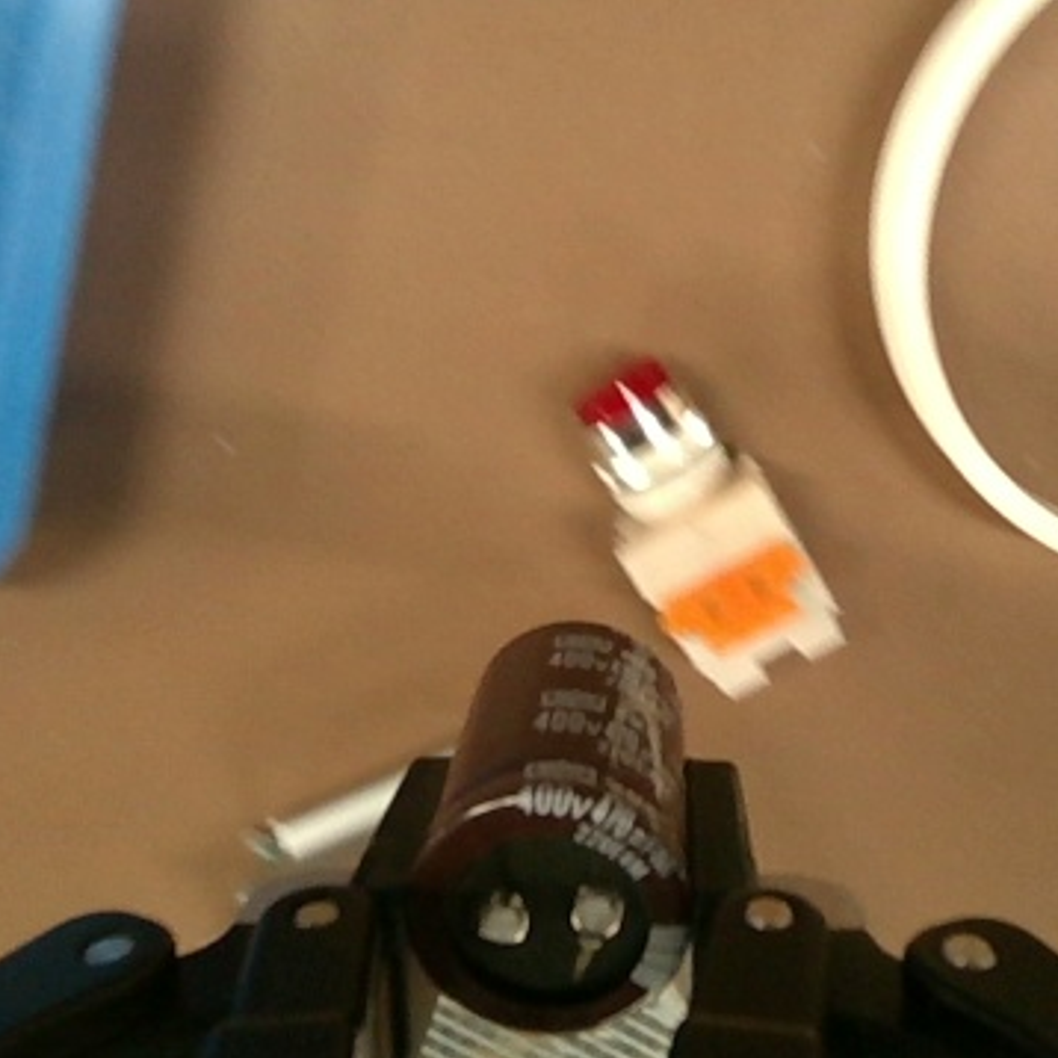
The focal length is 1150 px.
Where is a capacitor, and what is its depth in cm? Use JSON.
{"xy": [551, 882], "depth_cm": 11.8}
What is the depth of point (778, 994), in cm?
10.2
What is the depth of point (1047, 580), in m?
0.29
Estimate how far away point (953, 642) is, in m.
0.30
